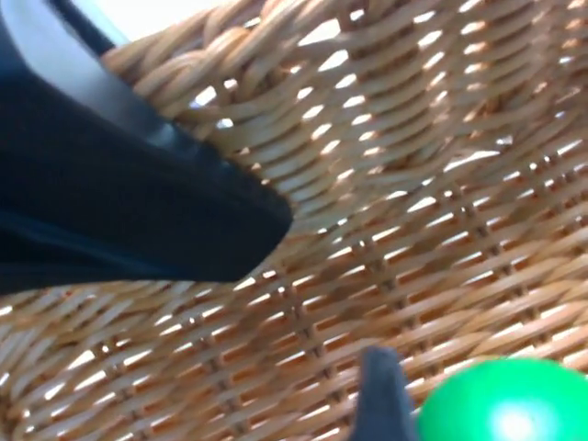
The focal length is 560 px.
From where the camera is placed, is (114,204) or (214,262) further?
(214,262)

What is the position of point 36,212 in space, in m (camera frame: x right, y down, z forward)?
(-0.038, -0.004, 0.084)

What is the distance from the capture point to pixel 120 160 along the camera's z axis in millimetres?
82

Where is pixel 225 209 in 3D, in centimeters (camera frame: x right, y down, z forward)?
(-1.2, -0.5, 10.1)

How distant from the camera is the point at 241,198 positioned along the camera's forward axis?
3.98 inches

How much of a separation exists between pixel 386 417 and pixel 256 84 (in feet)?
0.193

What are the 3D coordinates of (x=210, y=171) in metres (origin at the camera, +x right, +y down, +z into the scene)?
(-0.014, -0.011, 0.096)

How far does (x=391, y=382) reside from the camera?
100 mm

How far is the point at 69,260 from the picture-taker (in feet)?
0.303

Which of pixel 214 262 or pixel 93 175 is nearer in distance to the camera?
pixel 93 175

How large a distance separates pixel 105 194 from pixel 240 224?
0.091ft

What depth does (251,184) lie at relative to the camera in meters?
0.107

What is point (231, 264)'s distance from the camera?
11.5 cm

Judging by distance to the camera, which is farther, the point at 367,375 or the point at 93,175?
the point at 367,375

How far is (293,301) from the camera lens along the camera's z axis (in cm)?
13.2

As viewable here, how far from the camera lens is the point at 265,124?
100 millimetres

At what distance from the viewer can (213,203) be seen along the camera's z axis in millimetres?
99

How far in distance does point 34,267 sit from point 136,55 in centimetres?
3.7

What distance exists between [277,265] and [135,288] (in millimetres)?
33

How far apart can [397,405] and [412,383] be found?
3.7 cm
